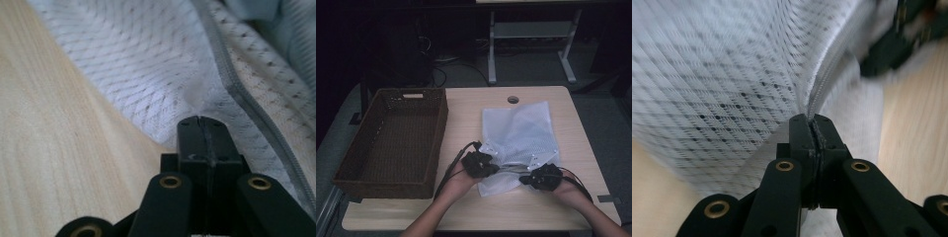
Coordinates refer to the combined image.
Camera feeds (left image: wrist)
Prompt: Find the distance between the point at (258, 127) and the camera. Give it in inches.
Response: 4.0 inches.

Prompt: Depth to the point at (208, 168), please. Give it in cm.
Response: 7.4 centimetres.

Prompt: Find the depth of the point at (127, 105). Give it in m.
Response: 0.109 metres.

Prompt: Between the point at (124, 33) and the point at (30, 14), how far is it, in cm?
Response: 6.2 centimetres.

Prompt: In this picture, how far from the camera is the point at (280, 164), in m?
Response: 0.096 metres.

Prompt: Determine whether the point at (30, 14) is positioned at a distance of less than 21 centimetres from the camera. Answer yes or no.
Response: Yes.

